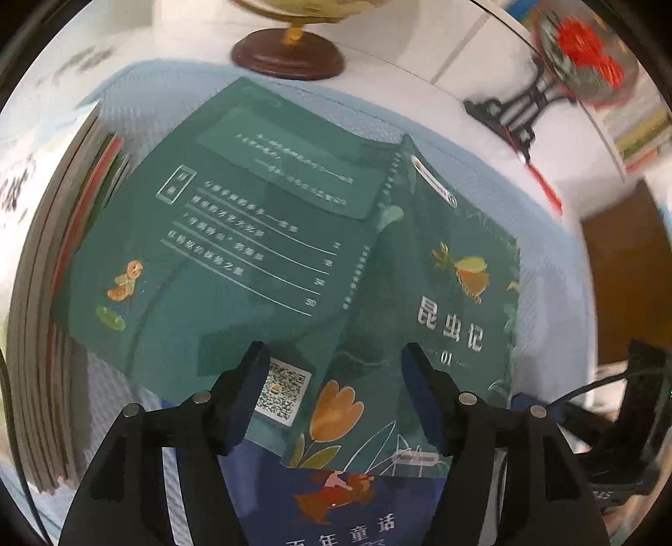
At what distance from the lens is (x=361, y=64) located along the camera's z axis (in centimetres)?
24.4

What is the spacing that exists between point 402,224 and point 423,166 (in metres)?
0.074

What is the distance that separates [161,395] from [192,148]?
0.144 meters

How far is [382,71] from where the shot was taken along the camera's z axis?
25.3 centimetres

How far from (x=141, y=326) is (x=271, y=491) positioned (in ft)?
0.342

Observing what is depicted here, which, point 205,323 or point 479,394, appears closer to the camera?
point 205,323

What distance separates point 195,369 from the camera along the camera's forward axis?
10.3 cm

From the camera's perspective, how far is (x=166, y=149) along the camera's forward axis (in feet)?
0.410

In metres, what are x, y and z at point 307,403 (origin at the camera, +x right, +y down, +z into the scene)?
(-0.012, 0.060, 0.115)

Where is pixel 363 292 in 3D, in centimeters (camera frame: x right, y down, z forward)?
(1.7, 0.6, 14.1)

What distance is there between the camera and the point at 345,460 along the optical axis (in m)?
0.111

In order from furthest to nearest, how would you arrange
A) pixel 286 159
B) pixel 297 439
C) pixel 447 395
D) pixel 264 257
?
pixel 286 159
pixel 264 257
pixel 297 439
pixel 447 395

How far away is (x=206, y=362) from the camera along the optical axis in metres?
0.106

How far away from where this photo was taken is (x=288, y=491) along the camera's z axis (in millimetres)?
98

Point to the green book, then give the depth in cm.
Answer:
(261, 235), 13.3 cm

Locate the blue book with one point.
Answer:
(336, 504)

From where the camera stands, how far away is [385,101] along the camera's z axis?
0.731 feet

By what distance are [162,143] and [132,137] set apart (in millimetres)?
29

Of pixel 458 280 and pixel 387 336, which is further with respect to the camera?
pixel 458 280
